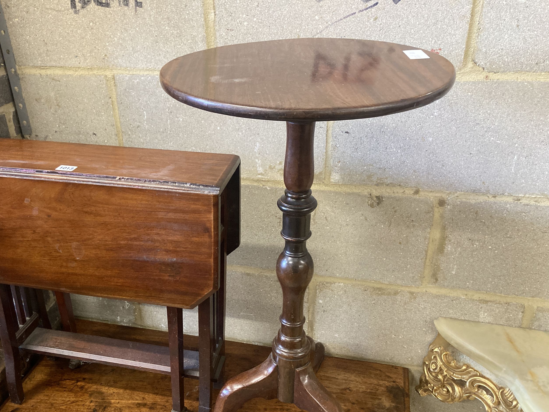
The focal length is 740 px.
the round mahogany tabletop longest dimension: 18.7 inches.
